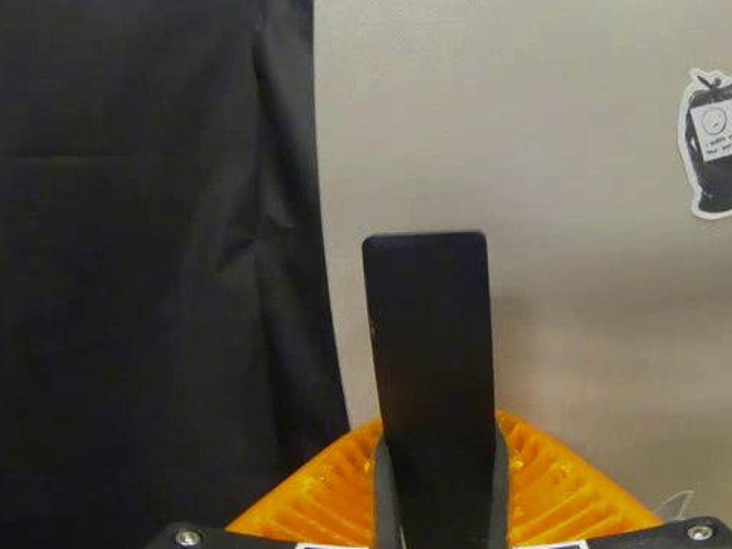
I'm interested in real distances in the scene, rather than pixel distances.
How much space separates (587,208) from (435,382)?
76 millimetres

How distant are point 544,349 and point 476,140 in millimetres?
83

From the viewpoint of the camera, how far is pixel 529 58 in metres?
0.137

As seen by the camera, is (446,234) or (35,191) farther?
(35,191)

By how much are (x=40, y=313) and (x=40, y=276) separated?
4.6 cm

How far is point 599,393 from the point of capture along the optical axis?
5.89 inches

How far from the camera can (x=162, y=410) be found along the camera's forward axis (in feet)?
1.804

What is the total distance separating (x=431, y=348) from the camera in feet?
0.414

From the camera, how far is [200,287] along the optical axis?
0.573m

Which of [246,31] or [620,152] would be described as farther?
[246,31]

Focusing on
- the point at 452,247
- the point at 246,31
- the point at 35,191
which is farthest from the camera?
the point at 246,31

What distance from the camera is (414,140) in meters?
0.159

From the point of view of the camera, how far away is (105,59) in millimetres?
462

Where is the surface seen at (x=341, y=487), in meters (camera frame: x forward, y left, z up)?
(0.110, 0.008, -0.059)

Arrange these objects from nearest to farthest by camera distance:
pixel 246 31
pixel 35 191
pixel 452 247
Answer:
1. pixel 452 247
2. pixel 35 191
3. pixel 246 31

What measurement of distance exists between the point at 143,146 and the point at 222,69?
0.557 ft

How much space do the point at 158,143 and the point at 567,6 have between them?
52.1 cm

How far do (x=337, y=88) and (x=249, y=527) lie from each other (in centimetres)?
15.9

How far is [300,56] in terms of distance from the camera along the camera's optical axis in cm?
58.6

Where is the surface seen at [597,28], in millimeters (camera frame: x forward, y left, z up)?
(125, -74, 89)

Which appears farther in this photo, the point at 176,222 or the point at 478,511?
the point at 176,222

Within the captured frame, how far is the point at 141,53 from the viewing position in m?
0.494

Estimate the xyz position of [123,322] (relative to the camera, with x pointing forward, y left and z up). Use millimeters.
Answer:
(528, 288, -73)
